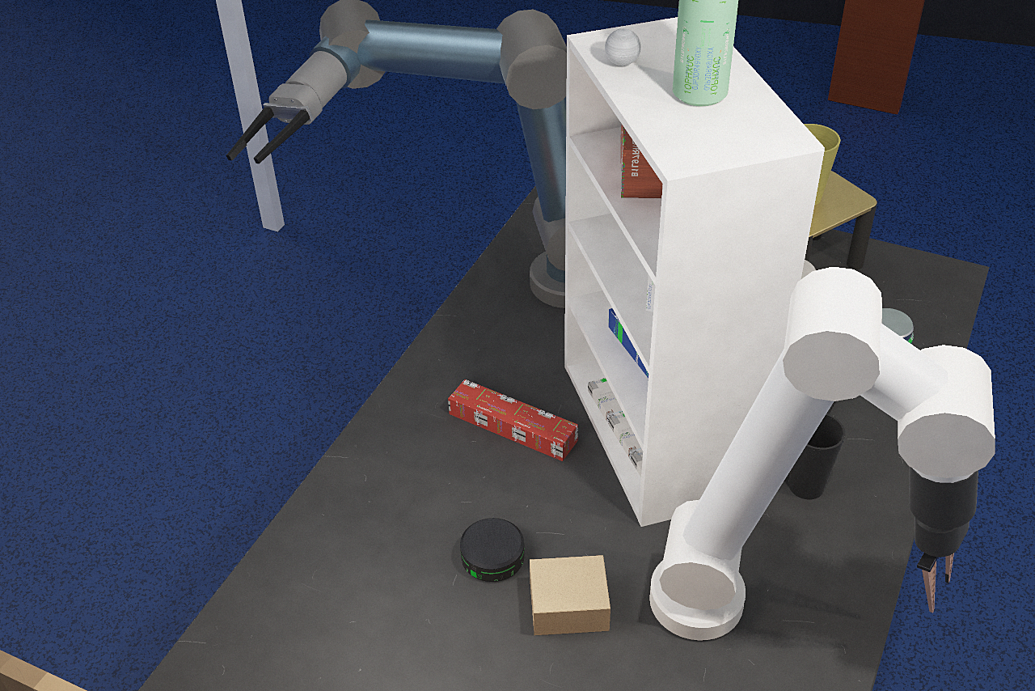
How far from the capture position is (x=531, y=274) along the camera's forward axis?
1.967 m

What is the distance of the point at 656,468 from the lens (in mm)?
1535

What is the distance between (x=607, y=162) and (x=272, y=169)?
2.015 meters

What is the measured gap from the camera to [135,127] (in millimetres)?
3894

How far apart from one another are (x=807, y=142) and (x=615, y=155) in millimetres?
306

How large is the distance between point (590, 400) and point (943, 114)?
2576 mm

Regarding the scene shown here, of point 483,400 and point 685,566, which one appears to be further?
point 483,400

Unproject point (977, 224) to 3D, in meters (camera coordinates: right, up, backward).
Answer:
(1.333, 0.351, -3.400)

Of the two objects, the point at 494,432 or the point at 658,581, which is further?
the point at 494,432

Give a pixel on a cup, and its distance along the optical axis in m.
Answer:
(817,459), 1.570 m

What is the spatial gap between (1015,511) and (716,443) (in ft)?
4.581

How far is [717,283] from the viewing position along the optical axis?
4.412 ft

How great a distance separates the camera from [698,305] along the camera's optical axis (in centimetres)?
135.9

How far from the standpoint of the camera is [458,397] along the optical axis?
175.2cm

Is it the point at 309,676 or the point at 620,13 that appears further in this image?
the point at 620,13

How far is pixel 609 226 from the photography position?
1.633 meters

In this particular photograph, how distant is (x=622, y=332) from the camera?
5.394 ft

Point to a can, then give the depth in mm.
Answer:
[492, 549], 1542 mm

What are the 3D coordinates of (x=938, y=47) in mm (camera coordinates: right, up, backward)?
(1498, 1060, -4172)
